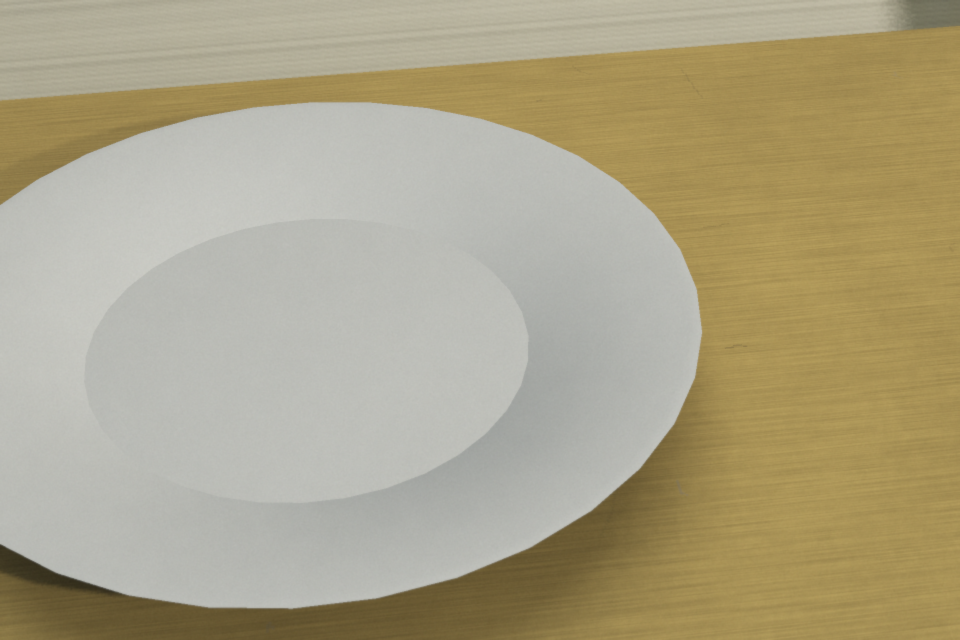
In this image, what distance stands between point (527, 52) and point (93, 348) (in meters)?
0.33

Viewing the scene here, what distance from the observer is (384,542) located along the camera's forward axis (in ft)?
1.14

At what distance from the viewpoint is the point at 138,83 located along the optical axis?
0.68 meters

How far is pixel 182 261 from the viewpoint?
44.2cm

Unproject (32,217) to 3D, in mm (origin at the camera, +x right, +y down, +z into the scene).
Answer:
(-121, -28, 441)

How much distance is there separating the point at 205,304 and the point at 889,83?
23.2 cm

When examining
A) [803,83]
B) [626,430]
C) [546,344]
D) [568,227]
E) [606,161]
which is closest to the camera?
[626,430]

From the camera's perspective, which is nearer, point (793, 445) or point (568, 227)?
point (793, 445)

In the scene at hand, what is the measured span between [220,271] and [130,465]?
77 millimetres

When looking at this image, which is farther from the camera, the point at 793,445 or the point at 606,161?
the point at 606,161

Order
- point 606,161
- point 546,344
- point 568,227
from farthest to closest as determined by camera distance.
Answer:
point 606,161, point 568,227, point 546,344

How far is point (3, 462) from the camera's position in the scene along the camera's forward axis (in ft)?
1.21

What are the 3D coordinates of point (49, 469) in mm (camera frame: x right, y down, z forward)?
(-97, 34, 369)

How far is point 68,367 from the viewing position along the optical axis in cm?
40.6

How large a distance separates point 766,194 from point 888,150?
0.04 metres

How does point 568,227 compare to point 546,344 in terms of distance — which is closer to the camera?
point 546,344

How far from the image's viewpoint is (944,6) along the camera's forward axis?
0.70 metres

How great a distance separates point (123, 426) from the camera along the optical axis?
0.39 meters

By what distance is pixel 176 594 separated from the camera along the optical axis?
1.091 ft

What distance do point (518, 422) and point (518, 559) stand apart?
1.51 inches

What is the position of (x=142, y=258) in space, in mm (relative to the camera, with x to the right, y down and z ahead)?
(-91, -17, 441)

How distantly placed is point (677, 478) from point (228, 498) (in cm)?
10.4

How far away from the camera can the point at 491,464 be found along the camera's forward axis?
14.66 inches
